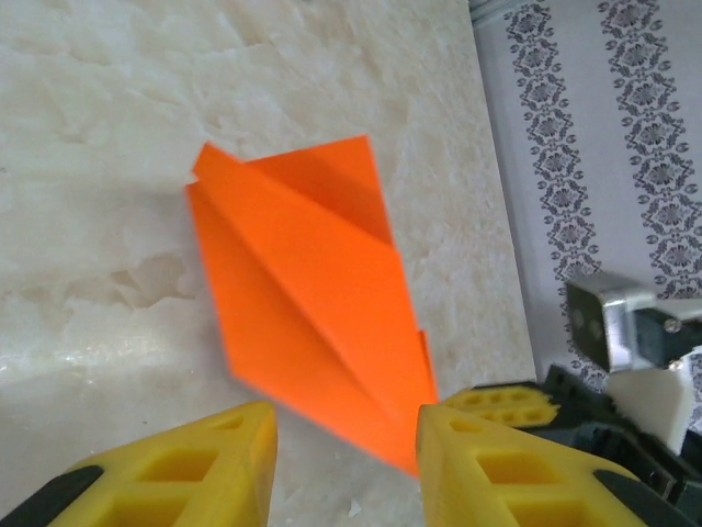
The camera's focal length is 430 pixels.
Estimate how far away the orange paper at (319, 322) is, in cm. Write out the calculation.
Real size ≈ 14.6 cm
Opposite edges: (279, 155), (349, 441)
Size in the image = √((349 - 279)² + (441 - 155)²) = 294 px
Depth = focal length · real size / size in the image = 430 · 14.6 / 294 = 21.4 cm
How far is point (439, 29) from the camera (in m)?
0.59
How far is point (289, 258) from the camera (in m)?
0.20
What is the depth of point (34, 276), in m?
0.18
